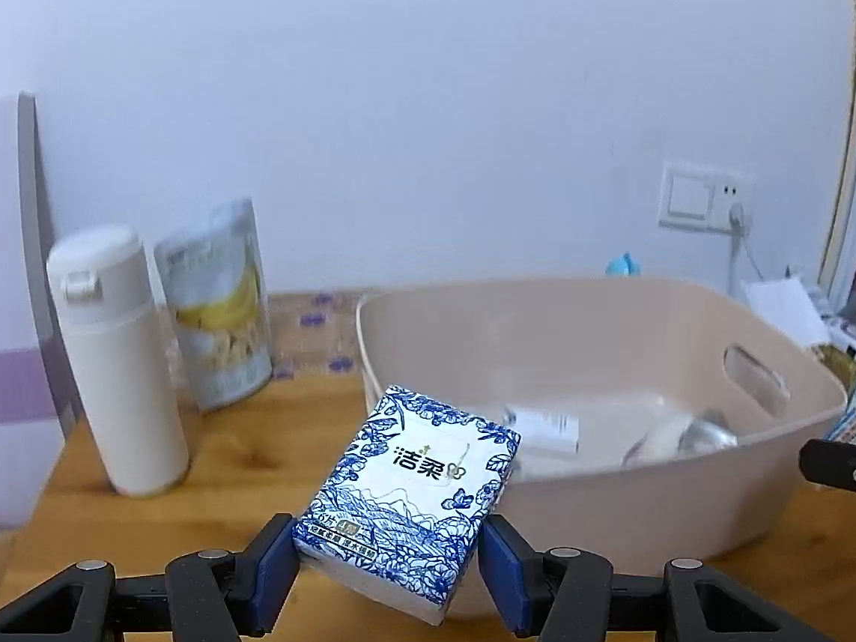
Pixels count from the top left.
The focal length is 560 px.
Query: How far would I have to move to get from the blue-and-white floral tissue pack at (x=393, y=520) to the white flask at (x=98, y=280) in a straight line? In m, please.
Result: 0.24 m
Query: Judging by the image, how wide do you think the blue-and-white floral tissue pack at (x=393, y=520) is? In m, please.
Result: 0.04 m
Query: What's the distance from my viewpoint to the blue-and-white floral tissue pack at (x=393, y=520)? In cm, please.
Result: 14 cm
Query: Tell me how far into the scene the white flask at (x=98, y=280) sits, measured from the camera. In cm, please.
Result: 28 cm
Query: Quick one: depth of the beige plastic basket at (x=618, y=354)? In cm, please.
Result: 44 cm
